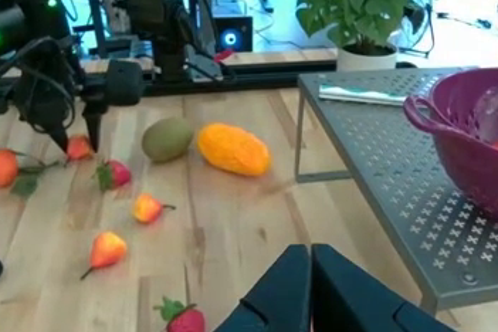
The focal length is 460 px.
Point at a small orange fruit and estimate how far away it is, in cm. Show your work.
Location: (3, 159)
Edge pixels: (2, 149), (2, 186)
Size in the image = 186 - 149 = 37 px
Real size: about 4.4 cm
Depth = focal length * real size / size in the image = 460 * 4.4 / 37 = 54.7 cm
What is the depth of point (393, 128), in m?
0.407
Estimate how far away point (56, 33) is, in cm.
49.2
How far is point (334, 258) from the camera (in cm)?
9.5
